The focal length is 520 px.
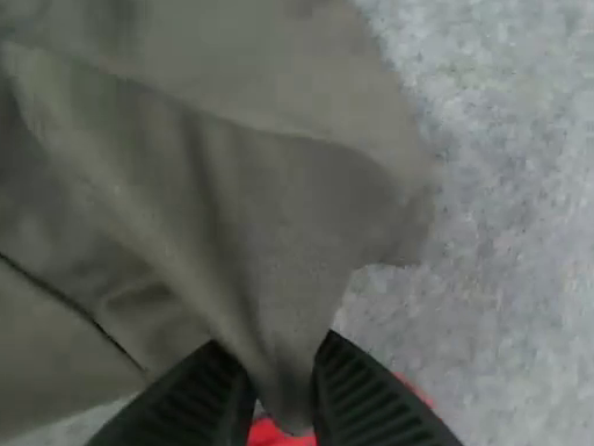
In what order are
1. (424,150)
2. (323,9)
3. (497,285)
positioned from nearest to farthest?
1. (323,9)
2. (424,150)
3. (497,285)

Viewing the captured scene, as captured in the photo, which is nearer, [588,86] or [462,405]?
[588,86]

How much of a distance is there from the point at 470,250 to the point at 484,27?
0.11m

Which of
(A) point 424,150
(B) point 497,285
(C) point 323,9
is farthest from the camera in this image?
(B) point 497,285

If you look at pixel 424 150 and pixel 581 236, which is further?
pixel 581 236

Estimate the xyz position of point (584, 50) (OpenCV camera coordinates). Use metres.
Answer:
(0.140, -0.084, 0.253)

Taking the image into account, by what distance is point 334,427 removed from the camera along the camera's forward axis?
0.306ft

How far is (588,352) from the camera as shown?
0.31m

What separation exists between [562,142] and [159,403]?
245 mm

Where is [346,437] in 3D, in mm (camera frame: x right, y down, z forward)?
(9, 38, 91)

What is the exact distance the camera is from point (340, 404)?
99mm

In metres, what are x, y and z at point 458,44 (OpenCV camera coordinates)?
(0.074, -0.081, 0.238)

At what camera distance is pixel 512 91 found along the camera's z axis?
25.1 cm

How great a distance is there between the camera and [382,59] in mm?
227

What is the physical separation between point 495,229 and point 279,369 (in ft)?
0.62

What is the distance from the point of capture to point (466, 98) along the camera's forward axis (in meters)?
0.25

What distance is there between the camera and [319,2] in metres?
0.21

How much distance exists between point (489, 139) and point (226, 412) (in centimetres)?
20.5

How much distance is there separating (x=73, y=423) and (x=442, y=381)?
0.19m

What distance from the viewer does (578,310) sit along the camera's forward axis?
0.30 m

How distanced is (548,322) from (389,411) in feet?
0.79

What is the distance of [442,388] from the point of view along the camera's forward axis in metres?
0.29
